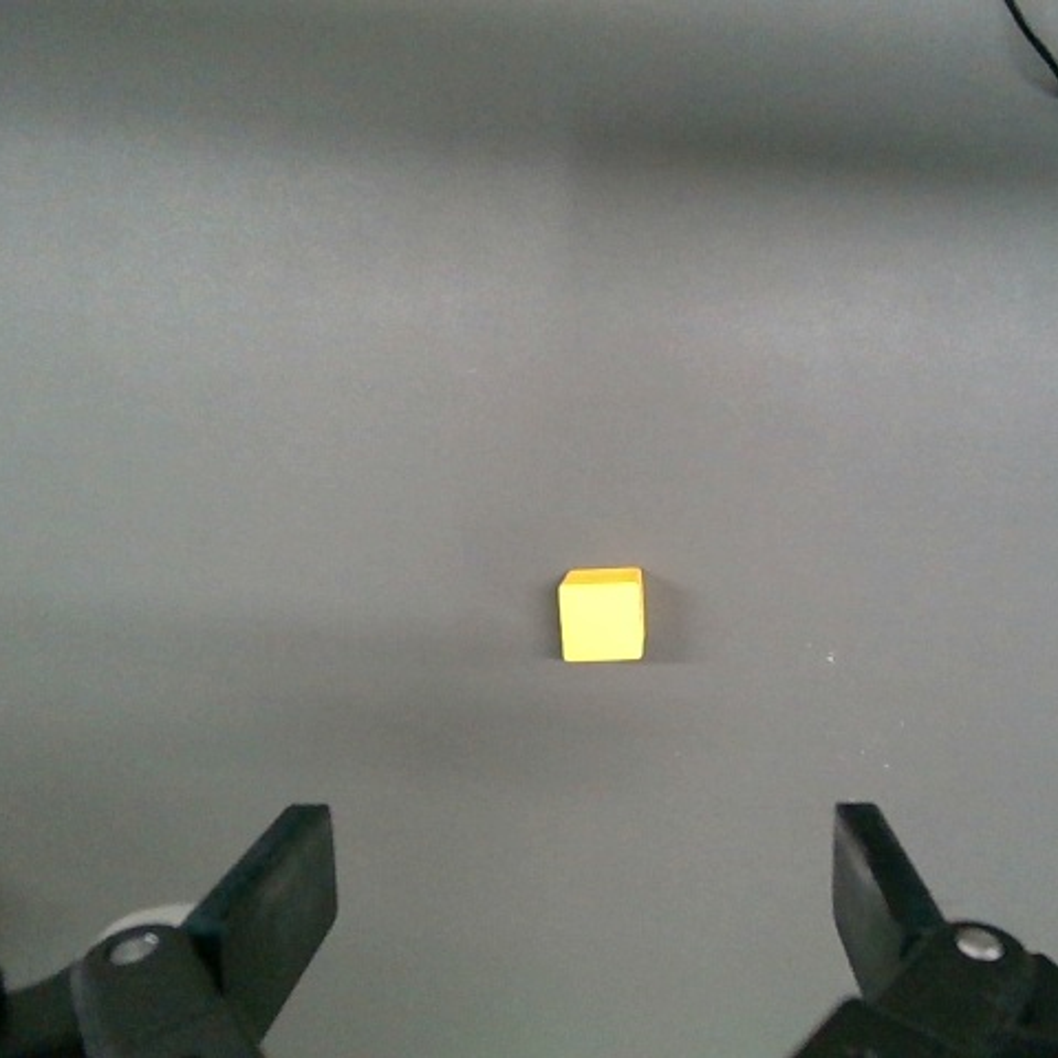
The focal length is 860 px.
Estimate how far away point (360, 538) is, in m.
0.591
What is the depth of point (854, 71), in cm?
52.9
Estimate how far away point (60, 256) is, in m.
0.572
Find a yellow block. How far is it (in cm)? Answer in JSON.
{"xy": [600, 600], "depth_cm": 54.1}
